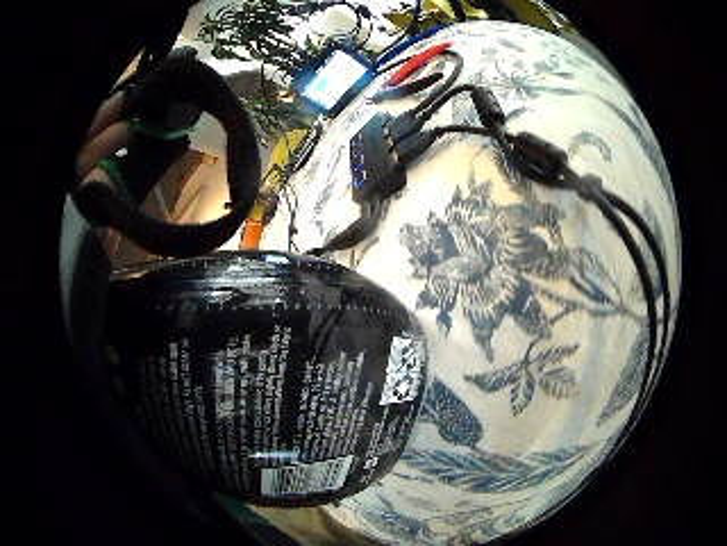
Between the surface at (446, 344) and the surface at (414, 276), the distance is 3.6 centimeters.
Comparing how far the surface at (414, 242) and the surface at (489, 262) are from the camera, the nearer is the surface at (489, 262).
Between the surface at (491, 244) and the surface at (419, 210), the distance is 4.3 centimeters.
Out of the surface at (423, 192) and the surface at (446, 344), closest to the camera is the surface at (446, 344).
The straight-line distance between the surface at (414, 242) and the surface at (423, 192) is 2.9 centimeters.
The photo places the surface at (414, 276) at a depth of 8.7 centimeters.
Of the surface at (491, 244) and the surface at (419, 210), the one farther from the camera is the surface at (419, 210).
